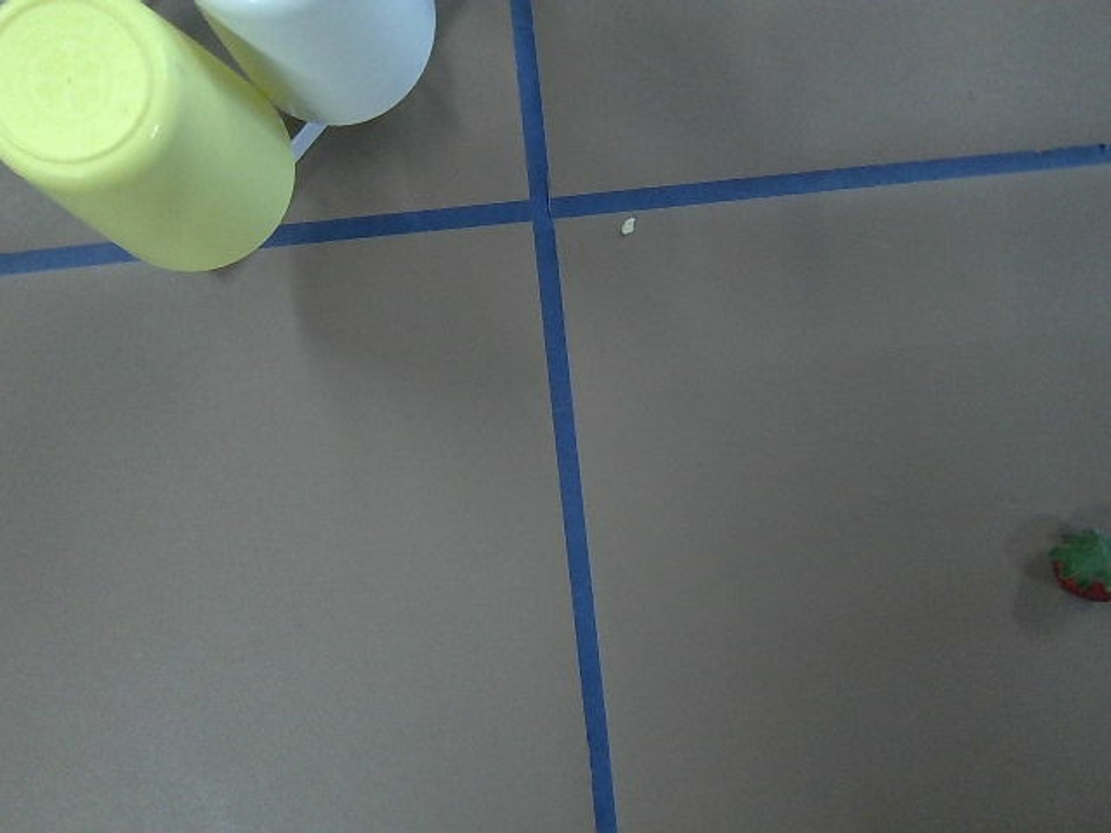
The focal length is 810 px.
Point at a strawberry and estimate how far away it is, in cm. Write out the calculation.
Pixel: (1082, 556)
Opposite edges: (1079, 531), (1079, 596)
Size in the image = 596 - 531 = 65 px
Real size ~ 2.9 cm
Depth = focal length * real size / size in the image = 810 * 2.9 / 65 = 36.1 cm
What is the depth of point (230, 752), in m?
0.371
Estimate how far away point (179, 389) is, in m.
0.367
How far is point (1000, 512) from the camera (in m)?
0.377
